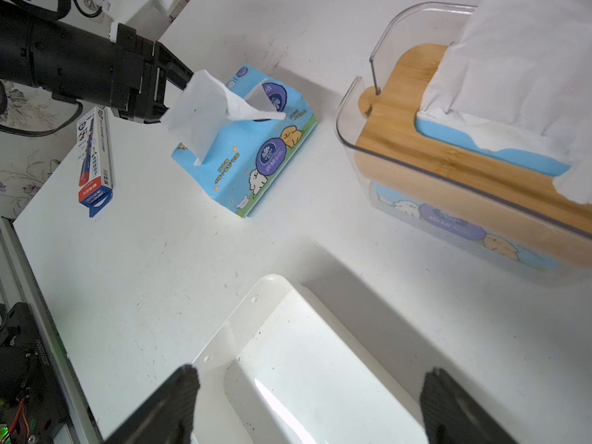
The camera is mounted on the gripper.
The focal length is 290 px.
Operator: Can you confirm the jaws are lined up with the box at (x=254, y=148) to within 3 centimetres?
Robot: No.
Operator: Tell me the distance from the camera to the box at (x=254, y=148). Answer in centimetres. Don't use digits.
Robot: Twenty-nine centimetres.
